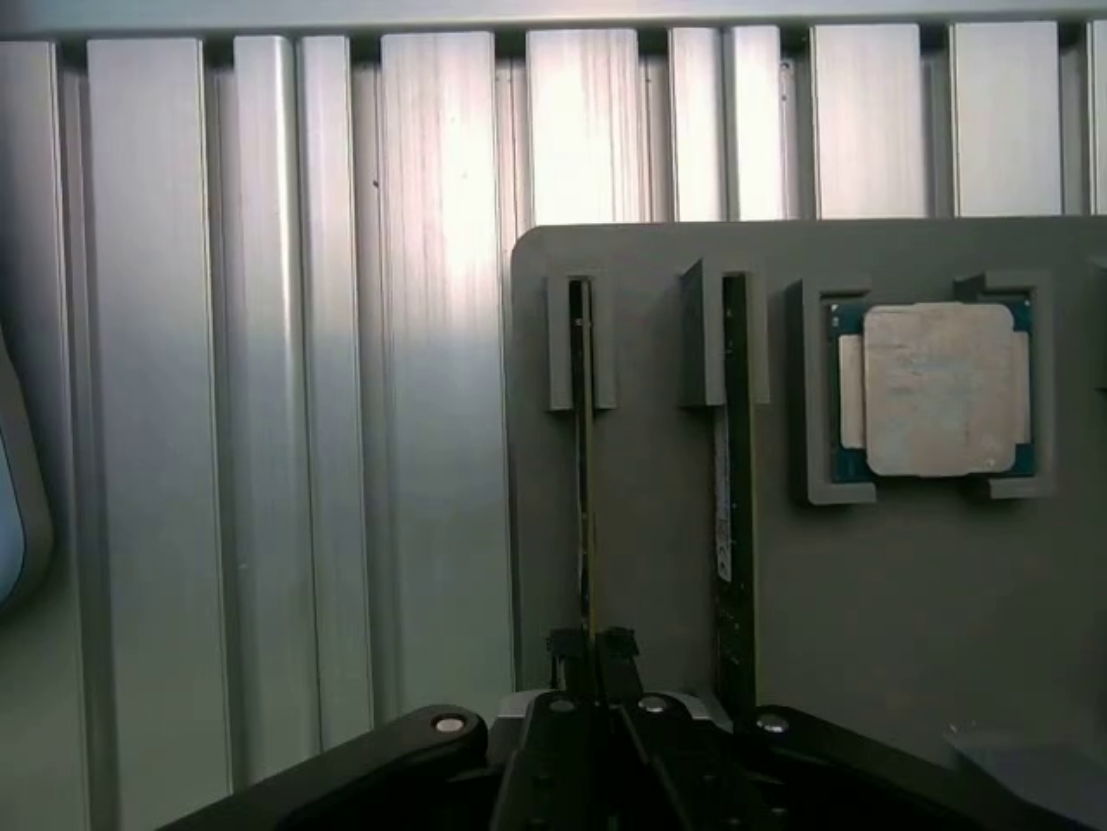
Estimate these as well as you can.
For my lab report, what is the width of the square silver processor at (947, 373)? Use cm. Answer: 4.2
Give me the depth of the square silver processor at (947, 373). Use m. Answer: 0.168
